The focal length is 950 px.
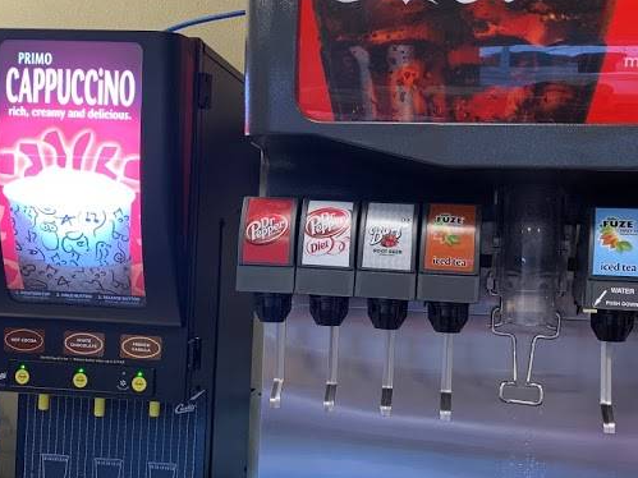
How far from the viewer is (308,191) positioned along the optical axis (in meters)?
1.20

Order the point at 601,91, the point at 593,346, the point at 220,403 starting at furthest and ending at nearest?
the point at 220,403
the point at 593,346
the point at 601,91

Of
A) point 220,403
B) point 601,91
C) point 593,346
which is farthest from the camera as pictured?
point 220,403

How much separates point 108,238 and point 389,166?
37 centimetres

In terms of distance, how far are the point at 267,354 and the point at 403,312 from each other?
0.21 metres

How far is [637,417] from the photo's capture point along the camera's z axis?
1179 millimetres

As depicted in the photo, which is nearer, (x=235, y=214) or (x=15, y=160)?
(x=15, y=160)

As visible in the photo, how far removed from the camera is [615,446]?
1180 millimetres

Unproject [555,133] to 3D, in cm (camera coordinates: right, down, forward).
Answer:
(24, -11, 99)

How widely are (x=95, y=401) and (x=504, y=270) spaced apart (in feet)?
2.00

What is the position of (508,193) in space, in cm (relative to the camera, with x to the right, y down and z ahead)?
(22, -5, 114)

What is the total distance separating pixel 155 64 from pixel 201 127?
0.12 meters

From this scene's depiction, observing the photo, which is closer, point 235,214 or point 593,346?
point 593,346

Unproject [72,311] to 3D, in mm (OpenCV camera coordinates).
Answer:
(-322, 94, 1232)

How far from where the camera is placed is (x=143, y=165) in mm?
1200

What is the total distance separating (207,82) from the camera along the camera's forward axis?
1286 millimetres

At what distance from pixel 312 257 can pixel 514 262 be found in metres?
0.25

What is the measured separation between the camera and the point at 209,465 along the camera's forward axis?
4.47 ft

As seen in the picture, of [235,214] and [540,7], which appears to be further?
[235,214]

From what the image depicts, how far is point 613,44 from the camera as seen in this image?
995mm

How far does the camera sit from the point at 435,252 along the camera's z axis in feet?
3.46

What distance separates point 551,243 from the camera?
3.69 ft

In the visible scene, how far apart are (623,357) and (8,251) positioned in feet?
2.60
